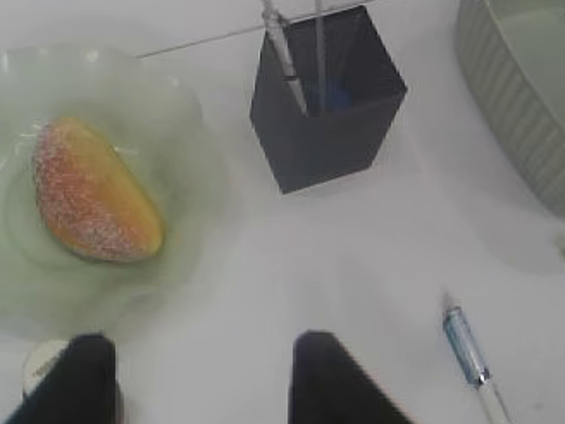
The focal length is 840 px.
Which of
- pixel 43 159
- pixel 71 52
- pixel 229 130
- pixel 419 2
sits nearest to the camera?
pixel 43 159

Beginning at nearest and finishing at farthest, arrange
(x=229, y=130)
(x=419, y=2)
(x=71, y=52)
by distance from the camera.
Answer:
1. (x=71, y=52)
2. (x=229, y=130)
3. (x=419, y=2)

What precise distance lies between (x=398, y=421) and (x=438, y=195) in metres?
0.568

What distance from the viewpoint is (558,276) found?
0.635 meters

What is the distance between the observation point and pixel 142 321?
581mm

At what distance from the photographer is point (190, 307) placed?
58.9cm

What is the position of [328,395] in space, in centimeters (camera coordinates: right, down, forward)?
(0.5, 2.1, 10.0)

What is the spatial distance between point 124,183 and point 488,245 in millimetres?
269

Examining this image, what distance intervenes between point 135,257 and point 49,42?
21.9cm

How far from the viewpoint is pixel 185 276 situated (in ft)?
1.952

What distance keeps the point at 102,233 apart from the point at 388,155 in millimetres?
236

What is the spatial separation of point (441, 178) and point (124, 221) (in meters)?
0.250

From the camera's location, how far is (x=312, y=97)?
2.091ft

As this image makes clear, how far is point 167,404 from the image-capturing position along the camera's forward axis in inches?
22.04

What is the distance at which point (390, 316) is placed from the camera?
23.84 inches

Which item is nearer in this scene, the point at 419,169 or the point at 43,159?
the point at 43,159

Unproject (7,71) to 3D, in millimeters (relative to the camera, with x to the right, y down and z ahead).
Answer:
(-199, -102, 595)

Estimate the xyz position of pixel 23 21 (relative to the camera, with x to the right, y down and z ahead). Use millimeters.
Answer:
(-213, -157, 675)

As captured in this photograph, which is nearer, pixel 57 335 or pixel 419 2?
pixel 57 335

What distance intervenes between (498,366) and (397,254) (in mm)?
100

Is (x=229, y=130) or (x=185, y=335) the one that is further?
(x=229, y=130)

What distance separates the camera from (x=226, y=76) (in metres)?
0.675

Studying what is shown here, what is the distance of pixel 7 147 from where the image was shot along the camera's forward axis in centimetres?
61.0
